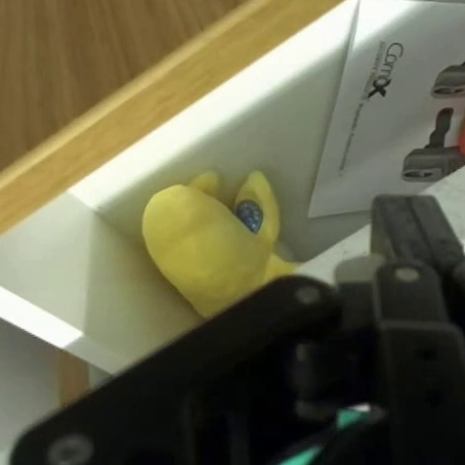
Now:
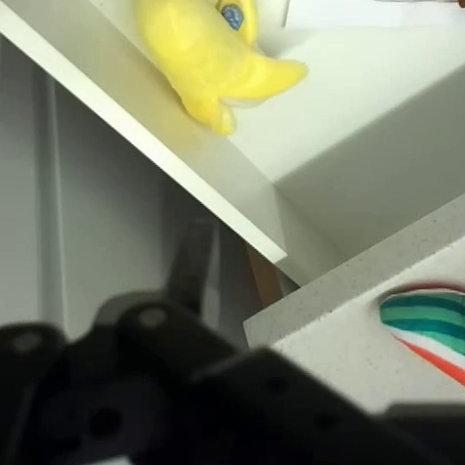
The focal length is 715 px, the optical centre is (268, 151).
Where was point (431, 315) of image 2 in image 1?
hidden
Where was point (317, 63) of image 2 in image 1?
hidden
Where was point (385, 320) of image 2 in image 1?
out of view
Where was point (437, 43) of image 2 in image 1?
out of view
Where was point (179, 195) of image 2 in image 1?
out of view
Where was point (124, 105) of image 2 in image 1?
out of view
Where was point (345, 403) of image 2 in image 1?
on the gripper
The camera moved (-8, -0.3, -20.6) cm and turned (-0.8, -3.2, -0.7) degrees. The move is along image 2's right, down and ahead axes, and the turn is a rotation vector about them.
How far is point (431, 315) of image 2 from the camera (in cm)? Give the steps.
In image 1: hidden, so can't triangulate
Depth by eye ≈ 44.3 cm
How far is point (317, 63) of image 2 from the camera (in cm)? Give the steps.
In image 1: hidden, so can't triangulate
Depth by eye ≈ 54.4 cm
